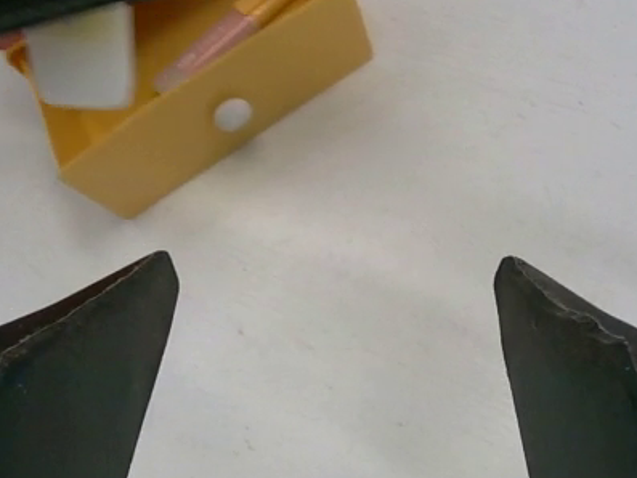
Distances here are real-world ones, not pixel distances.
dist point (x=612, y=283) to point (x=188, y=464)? roughly 221 mm
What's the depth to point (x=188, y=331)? 346 mm.
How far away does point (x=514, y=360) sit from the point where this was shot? The camera is 135 mm from point (x=514, y=360).
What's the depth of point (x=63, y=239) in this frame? I'd estimate 398 mm.
